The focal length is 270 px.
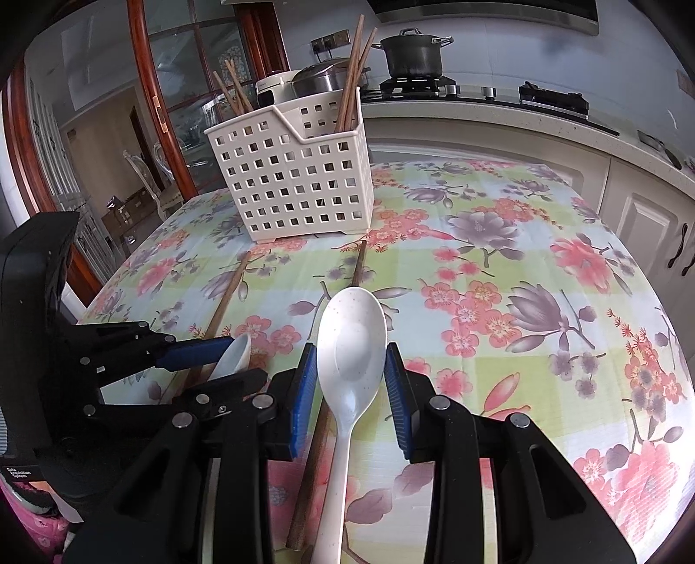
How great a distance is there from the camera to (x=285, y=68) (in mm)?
1200

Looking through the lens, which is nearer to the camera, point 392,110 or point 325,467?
point 325,467

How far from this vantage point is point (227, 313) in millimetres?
225

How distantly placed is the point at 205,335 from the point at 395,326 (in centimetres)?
16.0

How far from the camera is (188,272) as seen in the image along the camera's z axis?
297mm

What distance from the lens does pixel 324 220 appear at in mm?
272

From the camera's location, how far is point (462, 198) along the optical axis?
12.06 inches

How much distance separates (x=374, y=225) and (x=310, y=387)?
221 mm

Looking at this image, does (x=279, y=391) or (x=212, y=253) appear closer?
(x=279, y=391)

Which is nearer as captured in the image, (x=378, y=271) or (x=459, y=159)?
(x=378, y=271)

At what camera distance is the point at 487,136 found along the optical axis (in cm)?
48.1

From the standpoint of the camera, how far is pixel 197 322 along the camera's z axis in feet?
0.74

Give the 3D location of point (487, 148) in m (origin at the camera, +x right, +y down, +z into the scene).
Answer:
(0.324, -0.324, 0.506)

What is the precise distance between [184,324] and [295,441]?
0.21 m

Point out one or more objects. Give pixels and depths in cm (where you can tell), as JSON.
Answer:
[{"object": "rice cooker", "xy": [279, 86], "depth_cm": 97.9}, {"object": "white speckled long-handled spoon", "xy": [351, 343], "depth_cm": 12.1}, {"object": "kitchen counter", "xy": [565, 126]}, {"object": "pot", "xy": [413, 52]}, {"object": "cream perforated utensil basket", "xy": [296, 174], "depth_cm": 23.8}]

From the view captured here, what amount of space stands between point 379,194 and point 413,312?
0.703 feet

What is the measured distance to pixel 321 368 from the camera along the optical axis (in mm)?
120

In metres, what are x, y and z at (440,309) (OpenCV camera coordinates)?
(0.066, 0.017, 0.187)
